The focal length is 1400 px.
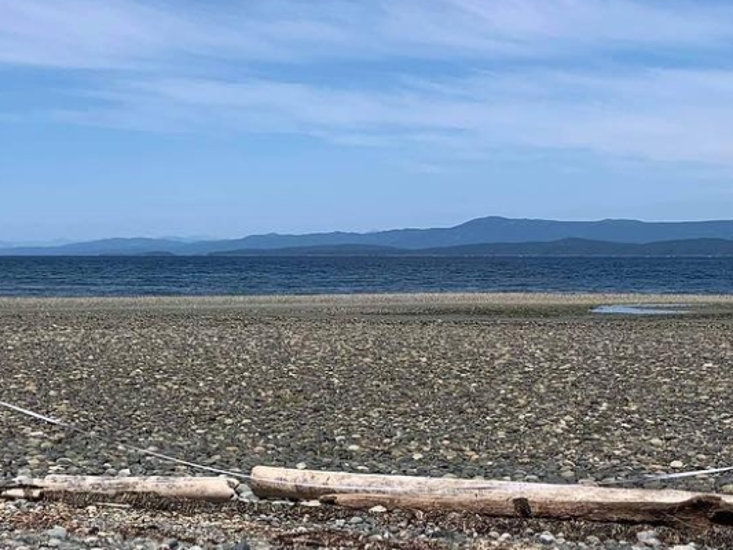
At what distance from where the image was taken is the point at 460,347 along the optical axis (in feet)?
83.1

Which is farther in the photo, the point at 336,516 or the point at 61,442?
the point at 61,442

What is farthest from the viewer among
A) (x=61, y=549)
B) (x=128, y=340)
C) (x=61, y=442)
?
(x=128, y=340)

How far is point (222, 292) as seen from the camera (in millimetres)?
74904

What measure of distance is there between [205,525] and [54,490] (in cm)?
142

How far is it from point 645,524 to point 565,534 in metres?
0.55

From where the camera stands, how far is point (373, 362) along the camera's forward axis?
21633 mm

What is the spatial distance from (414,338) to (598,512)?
19.2m

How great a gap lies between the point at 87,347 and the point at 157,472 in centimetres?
1358

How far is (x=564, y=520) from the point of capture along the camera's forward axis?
8655 millimetres

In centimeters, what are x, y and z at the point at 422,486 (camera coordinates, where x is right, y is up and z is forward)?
(36, -135, 896)

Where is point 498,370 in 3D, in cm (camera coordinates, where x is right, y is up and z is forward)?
(191, -139, 2041)

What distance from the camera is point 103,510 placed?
8854 mm

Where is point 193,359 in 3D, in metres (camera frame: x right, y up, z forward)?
(-2.71, -1.32, 21.90)

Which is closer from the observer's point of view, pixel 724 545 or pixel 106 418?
pixel 724 545

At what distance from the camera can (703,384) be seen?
18498 mm

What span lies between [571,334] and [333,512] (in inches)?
838

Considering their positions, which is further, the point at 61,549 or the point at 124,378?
the point at 124,378

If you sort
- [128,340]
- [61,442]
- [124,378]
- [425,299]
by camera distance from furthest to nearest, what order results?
[425,299] → [128,340] → [124,378] → [61,442]

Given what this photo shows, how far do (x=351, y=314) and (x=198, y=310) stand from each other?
5947mm

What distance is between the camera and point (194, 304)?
53.1 metres

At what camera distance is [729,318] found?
4053cm

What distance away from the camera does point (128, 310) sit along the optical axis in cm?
4636
